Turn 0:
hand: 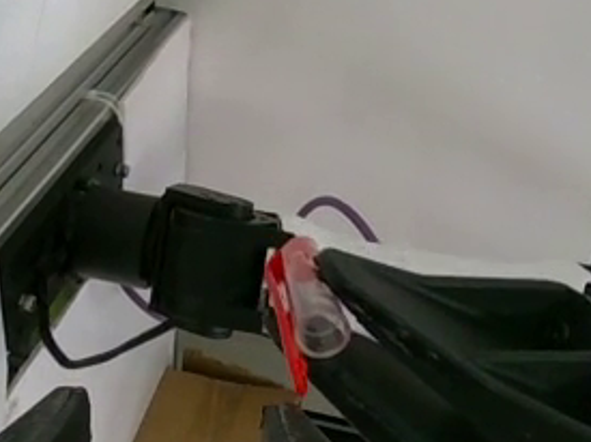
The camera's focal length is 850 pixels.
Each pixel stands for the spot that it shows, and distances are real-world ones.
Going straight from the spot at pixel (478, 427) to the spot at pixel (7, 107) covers 0.36 m.
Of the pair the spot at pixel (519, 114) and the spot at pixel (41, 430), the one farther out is the spot at pixel (519, 114).
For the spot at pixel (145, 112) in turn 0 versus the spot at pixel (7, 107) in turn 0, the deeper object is the spot at pixel (145, 112) in turn 0.
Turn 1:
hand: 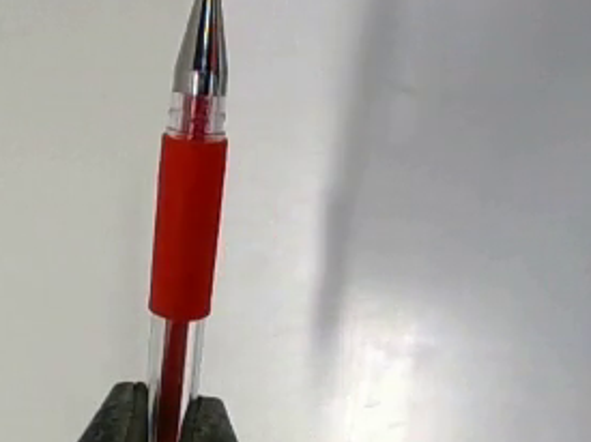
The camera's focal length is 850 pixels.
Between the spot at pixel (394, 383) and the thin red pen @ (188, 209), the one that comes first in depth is the thin red pen @ (188, 209).
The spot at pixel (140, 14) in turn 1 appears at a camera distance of 0.28 m.
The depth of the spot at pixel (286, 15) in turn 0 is 0.77 m.
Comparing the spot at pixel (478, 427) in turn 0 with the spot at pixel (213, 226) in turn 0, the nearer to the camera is the spot at pixel (478, 427) in turn 0.
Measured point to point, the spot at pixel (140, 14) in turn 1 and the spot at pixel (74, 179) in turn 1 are 0.06 m apart.
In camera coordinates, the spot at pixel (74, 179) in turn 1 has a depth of 0.29 m.
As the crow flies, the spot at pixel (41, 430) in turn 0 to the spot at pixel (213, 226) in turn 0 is 0.39 m.
